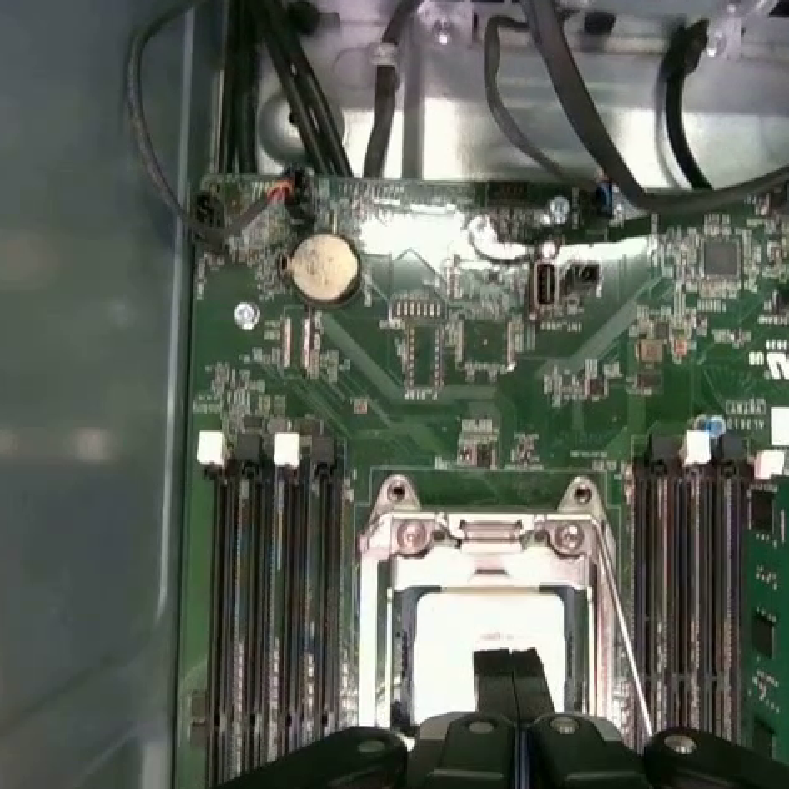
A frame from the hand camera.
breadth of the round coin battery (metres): 0.02
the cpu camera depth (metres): 0.19
